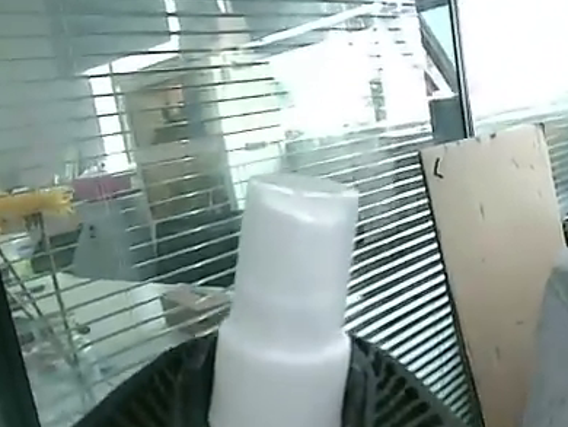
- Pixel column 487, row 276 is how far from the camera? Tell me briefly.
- The distance between the lens and pixel column 487, row 276 is 53.6in.
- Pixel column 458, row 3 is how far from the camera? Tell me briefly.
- The distance between the lens and pixel column 458, row 3 is 59.6in.
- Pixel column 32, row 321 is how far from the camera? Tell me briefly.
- The distance between the lens and pixel column 32, row 321 is 31.4in.
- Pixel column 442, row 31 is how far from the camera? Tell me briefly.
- The distance between the lens and pixel column 442, row 31 is 56.6in.
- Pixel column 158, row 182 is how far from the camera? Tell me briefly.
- The distance between the lens and pixel column 158, row 182 is 36.3in.
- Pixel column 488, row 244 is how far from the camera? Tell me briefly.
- The distance between the lens and pixel column 488, row 244 is 54.0in.
